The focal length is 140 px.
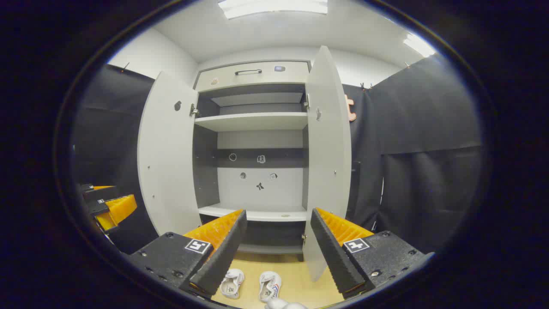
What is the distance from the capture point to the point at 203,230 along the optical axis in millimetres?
91

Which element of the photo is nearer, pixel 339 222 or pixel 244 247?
pixel 339 222

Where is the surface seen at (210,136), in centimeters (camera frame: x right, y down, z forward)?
(-34.3, -12.7, 66.2)

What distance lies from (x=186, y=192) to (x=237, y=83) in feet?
1.753

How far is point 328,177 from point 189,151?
50.6 centimetres

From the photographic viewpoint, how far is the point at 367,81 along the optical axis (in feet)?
3.263

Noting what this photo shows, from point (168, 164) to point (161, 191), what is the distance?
105mm

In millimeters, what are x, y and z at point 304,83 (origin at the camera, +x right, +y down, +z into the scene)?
(117, -340, 475)

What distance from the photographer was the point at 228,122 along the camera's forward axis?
0.538m

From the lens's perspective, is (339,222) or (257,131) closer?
(339,222)

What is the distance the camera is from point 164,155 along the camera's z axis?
328 mm

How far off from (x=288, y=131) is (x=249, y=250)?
0.727 metres

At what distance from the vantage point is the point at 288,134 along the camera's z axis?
0.757 meters

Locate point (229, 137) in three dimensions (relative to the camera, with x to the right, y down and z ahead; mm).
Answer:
(-270, -131, 762)

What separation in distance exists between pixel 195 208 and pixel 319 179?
1.677 ft

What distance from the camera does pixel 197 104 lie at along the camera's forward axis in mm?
491

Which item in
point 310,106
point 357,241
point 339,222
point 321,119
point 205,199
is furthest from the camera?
point 205,199

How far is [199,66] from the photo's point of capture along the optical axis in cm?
104.1

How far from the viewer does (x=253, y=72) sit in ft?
1.553

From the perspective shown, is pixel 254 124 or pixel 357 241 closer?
pixel 357 241

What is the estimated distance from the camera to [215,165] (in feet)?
2.383

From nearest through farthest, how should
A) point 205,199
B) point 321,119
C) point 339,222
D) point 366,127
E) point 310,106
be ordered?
point 339,222, point 321,119, point 310,106, point 205,199, point 366,127
